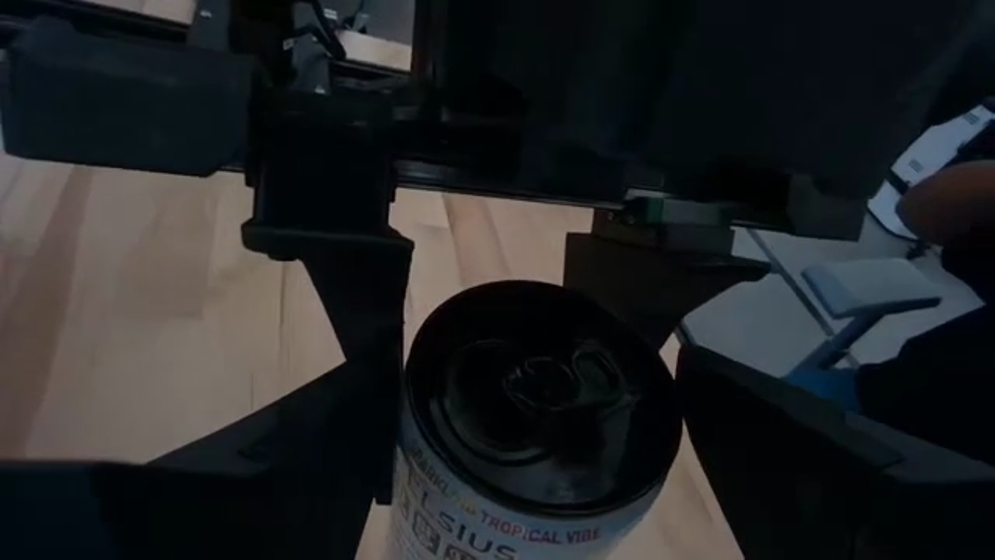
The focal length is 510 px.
[request] what sideways move puts the gripper in line with the can near x=537, y=445, in millimeters? Digits only. Count right as positive.
[reply] -4
